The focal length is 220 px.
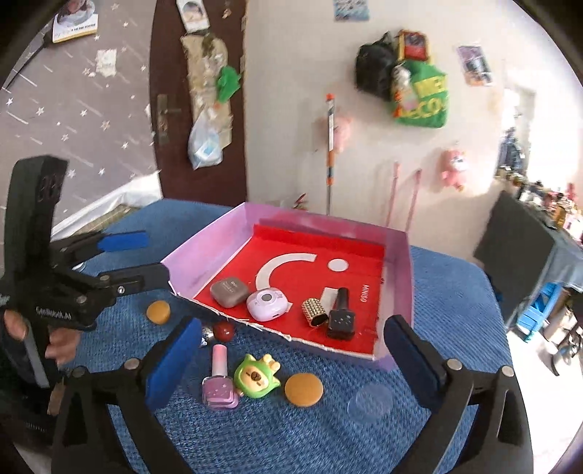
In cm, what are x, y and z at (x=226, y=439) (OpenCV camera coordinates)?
(-6.4, 18.1, 15.6)

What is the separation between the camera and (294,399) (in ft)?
0.608

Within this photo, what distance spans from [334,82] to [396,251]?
1.231 meters

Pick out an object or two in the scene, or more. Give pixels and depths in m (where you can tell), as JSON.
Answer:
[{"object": "black bottle", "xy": [341, 314], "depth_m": 0.267}, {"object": "gold studded tube", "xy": [314, 312], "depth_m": 0.269}, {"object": "grey case", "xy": [230, 292], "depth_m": 0.296}, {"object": "pink nail polish", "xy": [219, 383], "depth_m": 0.193}, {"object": "clear round lid", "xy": [370, 401]}, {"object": "red-capped glitter bottle", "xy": [219, 331], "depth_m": 0.246}]

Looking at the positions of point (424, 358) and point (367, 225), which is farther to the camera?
point (367, 225)

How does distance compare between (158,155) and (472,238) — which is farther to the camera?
(472,238)

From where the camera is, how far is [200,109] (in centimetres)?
92.5

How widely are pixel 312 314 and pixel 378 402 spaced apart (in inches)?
5.30

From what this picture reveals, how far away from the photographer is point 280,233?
425mm

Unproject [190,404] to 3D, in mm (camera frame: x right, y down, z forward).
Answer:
(-110, 162, 183)

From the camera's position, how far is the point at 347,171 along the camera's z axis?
1.340 meters

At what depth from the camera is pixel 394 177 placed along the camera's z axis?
3.983 ft

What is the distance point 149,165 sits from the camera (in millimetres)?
750

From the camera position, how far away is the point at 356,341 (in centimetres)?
25.5

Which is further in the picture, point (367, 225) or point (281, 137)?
point (281, 137)

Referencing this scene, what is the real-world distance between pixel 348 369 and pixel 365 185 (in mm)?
1322

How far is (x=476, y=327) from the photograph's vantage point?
0.816 ft

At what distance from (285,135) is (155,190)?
92.3 cm
